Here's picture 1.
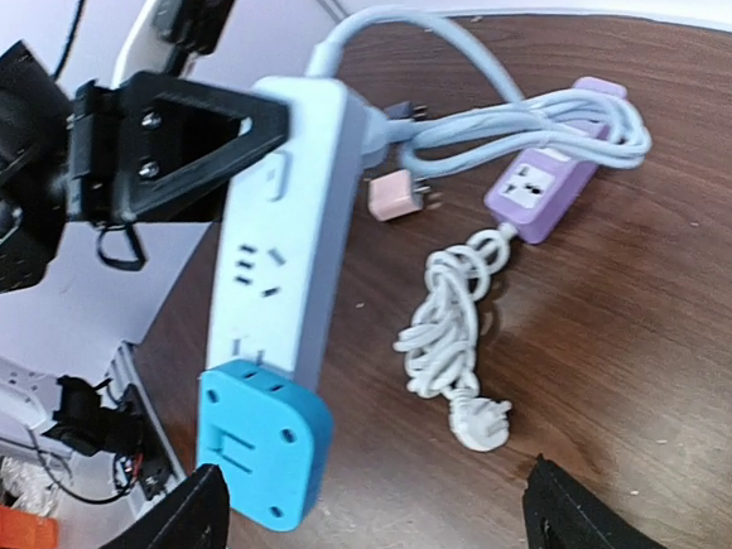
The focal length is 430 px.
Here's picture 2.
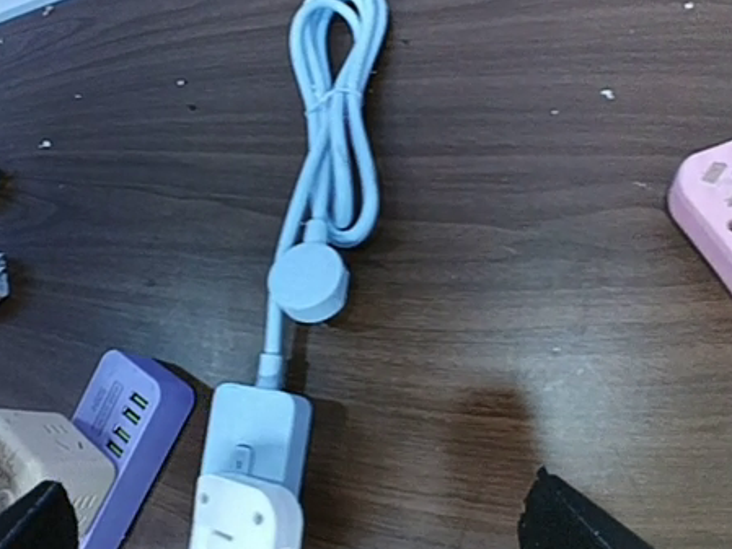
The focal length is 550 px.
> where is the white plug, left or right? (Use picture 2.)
Left.
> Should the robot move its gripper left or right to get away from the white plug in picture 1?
Left.
